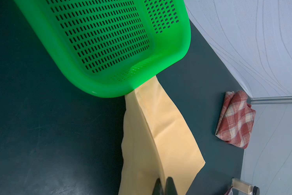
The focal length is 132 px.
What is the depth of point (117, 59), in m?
0.284
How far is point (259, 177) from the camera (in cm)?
68.8
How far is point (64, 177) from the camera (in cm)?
23.3
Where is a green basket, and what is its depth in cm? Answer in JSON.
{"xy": [109, 43], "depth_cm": 27.8}
